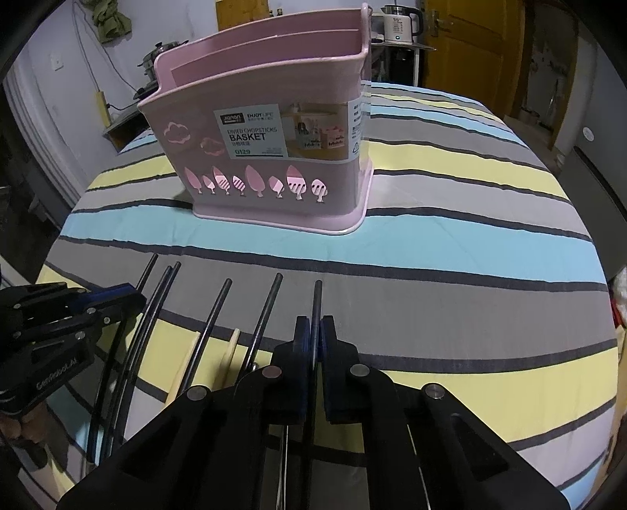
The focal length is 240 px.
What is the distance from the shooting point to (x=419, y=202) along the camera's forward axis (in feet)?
0.531

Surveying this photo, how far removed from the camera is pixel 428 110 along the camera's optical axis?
0.251 m

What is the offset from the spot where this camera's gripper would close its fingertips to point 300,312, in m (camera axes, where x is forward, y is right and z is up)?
(0.002, -0.008, 0.009)

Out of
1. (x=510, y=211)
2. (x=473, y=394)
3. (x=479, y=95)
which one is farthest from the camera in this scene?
(x=479, y=95)

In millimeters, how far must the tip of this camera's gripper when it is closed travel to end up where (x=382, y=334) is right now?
37

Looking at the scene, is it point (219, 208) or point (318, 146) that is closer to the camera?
point (318, 146)

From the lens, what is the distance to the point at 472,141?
0.203 meters

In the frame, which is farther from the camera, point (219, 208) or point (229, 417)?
point (219, 208)

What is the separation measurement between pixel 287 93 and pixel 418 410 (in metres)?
0.132

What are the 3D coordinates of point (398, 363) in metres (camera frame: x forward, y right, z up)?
(0.109, 0.044, -0.050)

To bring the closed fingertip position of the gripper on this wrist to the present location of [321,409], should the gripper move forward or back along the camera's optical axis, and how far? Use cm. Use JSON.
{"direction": "back", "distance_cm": 2.7}

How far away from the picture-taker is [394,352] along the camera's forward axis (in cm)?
11.2

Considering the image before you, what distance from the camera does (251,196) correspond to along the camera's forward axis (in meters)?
0.156

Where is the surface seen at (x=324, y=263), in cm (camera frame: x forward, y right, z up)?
(14.6, 0.7, 0.0)

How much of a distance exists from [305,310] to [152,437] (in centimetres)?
10.0

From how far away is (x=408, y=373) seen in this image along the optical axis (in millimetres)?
105

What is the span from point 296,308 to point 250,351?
0.035 metres

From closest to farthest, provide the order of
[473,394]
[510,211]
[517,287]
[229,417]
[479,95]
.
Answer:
[229,417], [473,394], [517,287], [510,211], [479,95]

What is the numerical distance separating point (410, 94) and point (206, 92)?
38.2 cm

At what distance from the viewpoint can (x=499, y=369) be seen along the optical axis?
0.306 feet

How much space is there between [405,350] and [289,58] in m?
0.175

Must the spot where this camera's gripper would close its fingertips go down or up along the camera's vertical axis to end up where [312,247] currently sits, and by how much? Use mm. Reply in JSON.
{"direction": "up", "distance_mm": 47}

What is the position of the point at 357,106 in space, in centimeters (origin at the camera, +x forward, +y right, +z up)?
(9.4, 2.1, 7.3)

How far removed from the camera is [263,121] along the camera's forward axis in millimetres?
103

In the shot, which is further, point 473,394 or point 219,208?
point 219,208

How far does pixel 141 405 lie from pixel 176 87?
0.226 meters

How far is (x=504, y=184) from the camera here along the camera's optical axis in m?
0.161
